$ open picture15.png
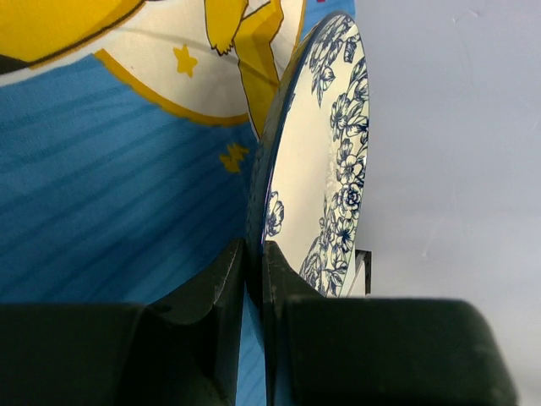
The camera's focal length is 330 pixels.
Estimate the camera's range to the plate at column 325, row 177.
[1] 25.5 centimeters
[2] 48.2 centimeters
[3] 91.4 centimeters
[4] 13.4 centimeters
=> 1
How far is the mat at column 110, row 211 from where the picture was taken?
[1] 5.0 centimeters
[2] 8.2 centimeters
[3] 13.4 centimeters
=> 3
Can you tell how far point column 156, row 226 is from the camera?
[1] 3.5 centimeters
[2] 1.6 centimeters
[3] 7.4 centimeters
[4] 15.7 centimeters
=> 4
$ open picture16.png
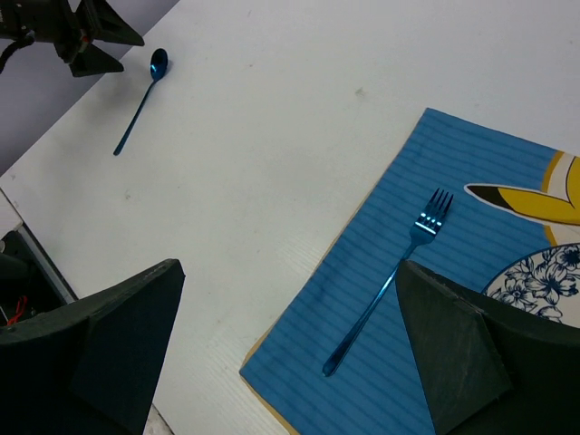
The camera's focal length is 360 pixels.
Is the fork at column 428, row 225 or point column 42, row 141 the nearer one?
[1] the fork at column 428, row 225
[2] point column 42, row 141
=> 1
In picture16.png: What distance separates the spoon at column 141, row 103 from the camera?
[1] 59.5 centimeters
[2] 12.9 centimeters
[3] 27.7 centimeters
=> 1
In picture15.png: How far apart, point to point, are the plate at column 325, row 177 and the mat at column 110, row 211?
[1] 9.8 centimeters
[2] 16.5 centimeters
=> 2
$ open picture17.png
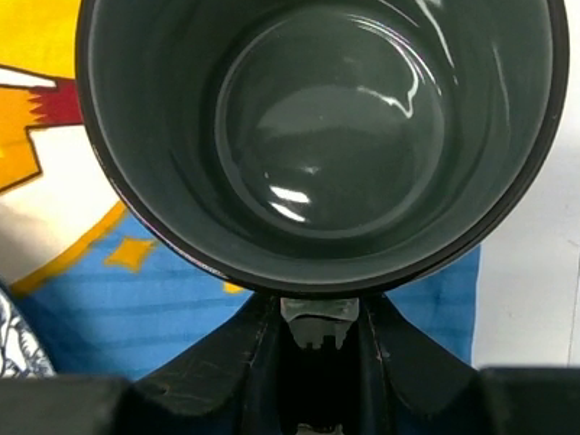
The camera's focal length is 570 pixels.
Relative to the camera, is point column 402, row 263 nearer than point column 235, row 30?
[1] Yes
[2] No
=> 1
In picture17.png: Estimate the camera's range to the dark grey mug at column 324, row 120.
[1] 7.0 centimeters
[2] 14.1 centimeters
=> 2
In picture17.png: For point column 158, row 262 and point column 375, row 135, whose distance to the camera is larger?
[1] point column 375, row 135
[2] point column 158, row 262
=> 2
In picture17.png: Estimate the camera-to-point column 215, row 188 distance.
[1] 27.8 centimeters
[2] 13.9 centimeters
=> 2
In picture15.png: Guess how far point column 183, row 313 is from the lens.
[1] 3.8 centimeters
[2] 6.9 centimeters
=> 2
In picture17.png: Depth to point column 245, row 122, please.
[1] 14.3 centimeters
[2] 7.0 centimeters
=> 1
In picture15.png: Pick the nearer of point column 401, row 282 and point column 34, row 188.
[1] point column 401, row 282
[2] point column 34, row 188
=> 2
